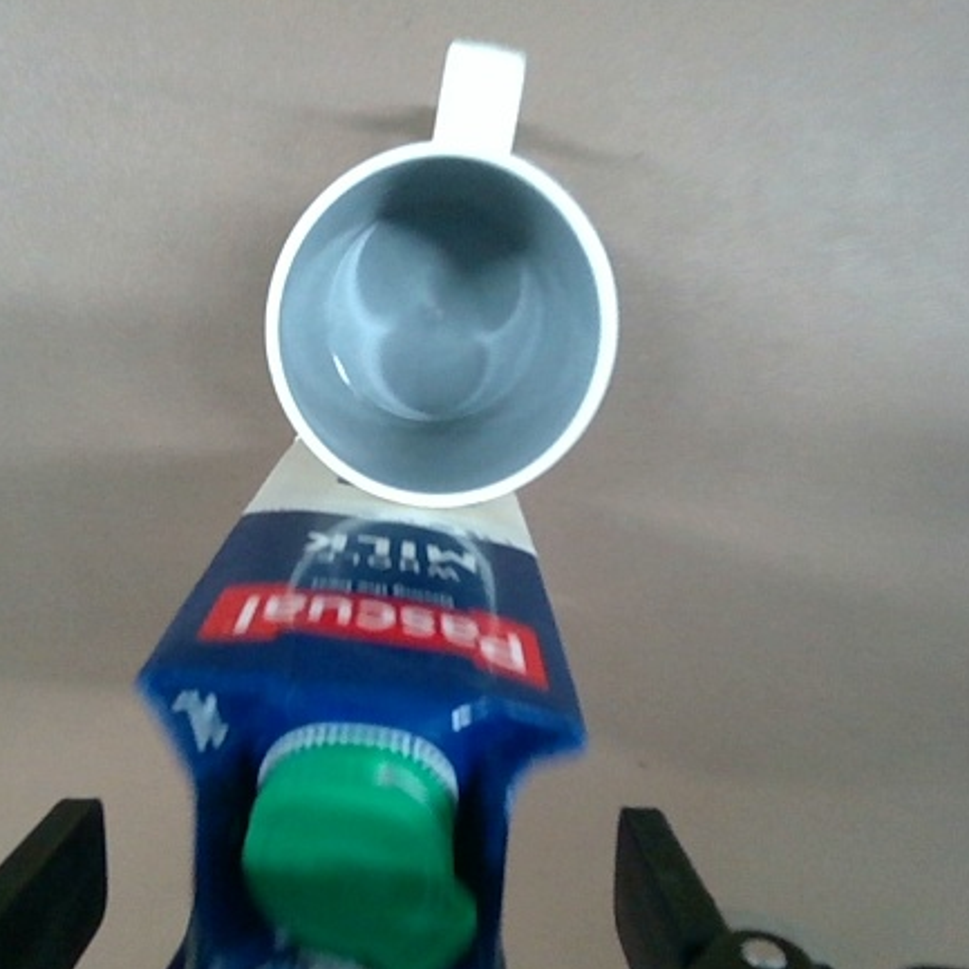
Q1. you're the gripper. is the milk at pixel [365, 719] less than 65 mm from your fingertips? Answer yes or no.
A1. yes

